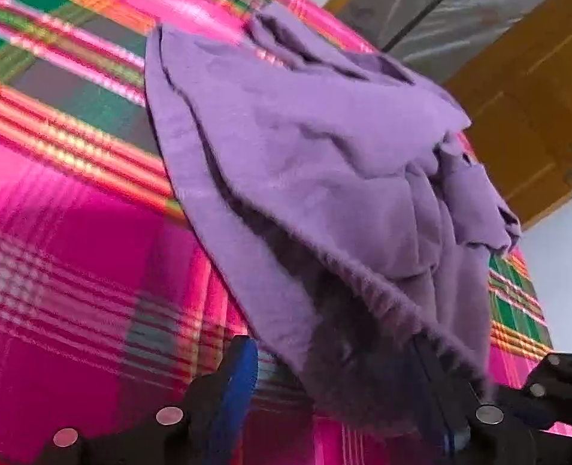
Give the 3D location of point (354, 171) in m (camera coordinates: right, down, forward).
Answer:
(0.036, -0.032, 0.192)

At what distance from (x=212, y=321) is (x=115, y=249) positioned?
49 millimetres

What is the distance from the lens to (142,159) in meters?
0.170

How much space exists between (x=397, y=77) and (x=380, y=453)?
0.399 m

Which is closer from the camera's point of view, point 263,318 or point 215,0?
point 263,318

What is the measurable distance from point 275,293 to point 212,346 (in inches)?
1.58

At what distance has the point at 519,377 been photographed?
10.91 inches

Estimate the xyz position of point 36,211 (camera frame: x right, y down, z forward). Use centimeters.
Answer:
(-10.0, -0.9, 12.2)

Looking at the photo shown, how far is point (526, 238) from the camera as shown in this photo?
1091 millimetres

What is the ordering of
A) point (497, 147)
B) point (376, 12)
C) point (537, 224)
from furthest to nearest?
point (376, 12), point (497, 147), point (537, 224)

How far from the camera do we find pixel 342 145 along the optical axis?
0.189m

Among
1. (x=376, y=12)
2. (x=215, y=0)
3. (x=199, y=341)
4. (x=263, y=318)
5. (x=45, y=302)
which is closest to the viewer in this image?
(x=45, y=302)

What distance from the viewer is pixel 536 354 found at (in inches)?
13.04

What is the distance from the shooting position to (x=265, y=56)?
0.314 meters

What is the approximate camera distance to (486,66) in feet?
4.948

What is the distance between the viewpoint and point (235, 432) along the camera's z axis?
3.44 inches

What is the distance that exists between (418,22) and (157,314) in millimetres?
1841

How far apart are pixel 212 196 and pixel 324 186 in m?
0.055

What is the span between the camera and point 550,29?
1195 millimetres

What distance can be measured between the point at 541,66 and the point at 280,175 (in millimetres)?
1629

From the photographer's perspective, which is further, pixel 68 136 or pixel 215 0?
pixel 215 0

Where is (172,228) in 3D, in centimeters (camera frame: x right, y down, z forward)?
(-5.1, -0.2, 16.0)
